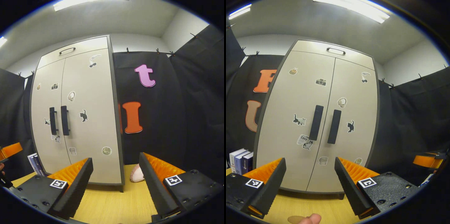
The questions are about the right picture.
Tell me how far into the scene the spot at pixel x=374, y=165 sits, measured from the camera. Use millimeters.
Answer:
846 mm
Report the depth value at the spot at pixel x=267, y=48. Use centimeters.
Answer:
75.4 cm
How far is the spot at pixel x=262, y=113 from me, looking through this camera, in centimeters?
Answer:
30.4 cm
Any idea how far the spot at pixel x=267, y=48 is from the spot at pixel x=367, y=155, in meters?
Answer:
1.518 m
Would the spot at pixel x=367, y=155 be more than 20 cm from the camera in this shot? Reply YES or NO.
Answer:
YES
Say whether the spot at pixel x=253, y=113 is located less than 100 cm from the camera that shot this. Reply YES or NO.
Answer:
YES
